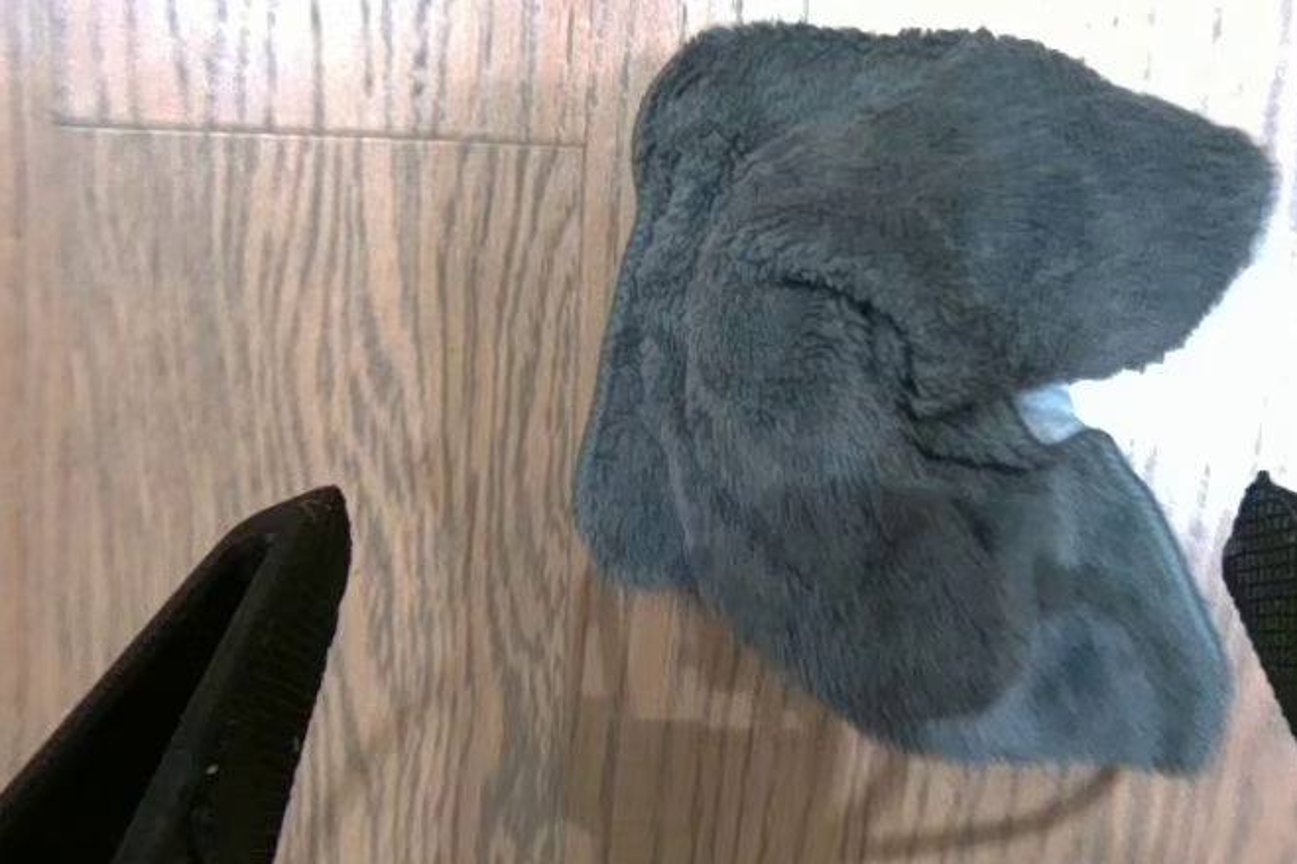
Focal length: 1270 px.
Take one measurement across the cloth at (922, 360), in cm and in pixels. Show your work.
Real span ≈ 14.5 cm
Edge pixels: (887, 745), (953, 30)
Apparent span = √((953 − 887)² + (745 − 30)²) = 718 px
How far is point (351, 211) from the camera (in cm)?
29.0
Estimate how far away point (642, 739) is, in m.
0.306
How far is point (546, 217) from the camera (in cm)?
28.4
